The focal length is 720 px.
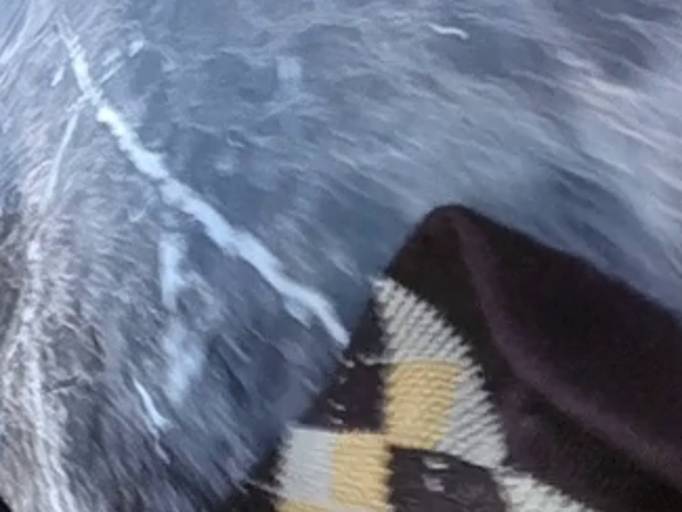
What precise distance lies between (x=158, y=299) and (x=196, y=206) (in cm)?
2.5

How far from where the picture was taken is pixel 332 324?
5.23 inches

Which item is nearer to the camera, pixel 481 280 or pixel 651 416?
pixel 651 416

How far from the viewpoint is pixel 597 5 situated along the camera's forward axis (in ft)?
0.363

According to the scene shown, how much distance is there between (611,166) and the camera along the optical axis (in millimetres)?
102

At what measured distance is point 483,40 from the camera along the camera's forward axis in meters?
0.126

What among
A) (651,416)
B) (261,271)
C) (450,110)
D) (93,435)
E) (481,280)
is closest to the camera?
(651,416)

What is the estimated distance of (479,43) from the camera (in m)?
0.126

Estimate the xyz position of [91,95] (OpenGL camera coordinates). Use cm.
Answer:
(-9.3, 5.7, -24.9)

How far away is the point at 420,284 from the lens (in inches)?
4.36

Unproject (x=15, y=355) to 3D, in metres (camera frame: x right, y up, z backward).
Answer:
(-0.115, -0.035, -0.235)

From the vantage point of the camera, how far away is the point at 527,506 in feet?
0.276

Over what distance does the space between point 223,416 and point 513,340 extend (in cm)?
7.5

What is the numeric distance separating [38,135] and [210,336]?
0.169 metres

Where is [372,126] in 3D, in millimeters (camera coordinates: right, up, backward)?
(6, 25, -140)

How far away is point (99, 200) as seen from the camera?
21.7cm

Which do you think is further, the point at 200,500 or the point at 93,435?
the point at 93,435

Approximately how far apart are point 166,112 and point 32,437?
11.0 cm

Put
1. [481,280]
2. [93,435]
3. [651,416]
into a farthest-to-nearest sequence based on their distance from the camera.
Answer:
[93,435] → [481,280] → [651,416]

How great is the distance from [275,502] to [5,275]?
18.9 cm

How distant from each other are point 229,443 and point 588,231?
0.278 feet

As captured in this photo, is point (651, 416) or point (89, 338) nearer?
point (651, 416)

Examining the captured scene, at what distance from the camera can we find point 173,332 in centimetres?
16.9
